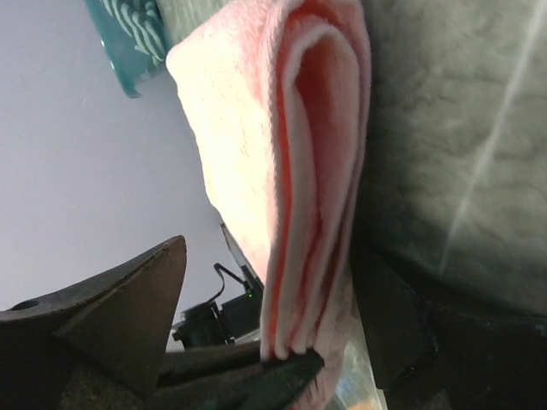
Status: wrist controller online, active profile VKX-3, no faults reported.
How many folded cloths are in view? There is one folded cloth in view.
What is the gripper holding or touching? A folded pink towel
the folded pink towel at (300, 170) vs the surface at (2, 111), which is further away the surface at (2, 111)
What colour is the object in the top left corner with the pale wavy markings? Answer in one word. Teal
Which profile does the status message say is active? The active profile is VKX-3.
